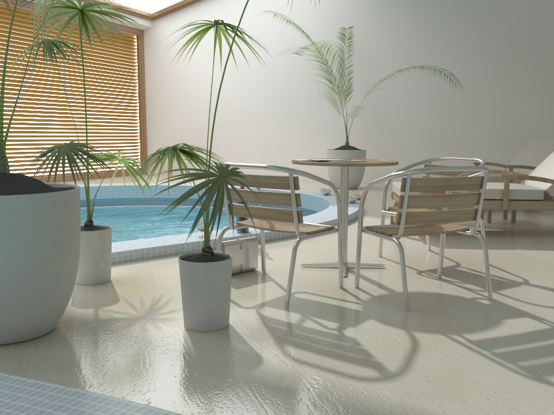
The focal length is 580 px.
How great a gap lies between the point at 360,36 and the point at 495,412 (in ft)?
30.0

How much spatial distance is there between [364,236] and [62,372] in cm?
330

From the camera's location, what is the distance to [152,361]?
2.29m

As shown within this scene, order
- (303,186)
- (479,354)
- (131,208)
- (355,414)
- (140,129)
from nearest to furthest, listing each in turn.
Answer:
(355,414) → (479,354) → (131,208) → (303,186) → (140,129)

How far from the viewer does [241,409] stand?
1.88 metres

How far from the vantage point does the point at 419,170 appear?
2881 millimetres

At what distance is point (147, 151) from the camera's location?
12541 mm

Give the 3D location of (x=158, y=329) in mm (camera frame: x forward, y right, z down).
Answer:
(2653, -538, 560)

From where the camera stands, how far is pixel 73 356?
2.34m

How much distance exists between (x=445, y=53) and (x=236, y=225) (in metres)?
7.34

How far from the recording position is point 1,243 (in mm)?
2297

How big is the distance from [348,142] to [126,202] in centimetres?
370

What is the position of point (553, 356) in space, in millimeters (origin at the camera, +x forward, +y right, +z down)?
(2313, 1129, 609)

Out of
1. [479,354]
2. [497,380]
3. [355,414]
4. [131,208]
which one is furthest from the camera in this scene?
[131,208]

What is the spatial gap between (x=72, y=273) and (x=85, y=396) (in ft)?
2.93

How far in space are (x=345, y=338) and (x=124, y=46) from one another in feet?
35.7

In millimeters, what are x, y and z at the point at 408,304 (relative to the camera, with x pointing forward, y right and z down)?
(2931, 675, 498)

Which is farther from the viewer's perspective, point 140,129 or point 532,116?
point 140,129

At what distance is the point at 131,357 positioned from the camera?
2321mm

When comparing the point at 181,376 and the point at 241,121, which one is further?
the point at 241,121

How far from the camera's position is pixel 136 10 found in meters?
11.5

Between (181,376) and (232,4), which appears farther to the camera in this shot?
(232,4)

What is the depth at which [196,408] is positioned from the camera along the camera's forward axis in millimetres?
1890
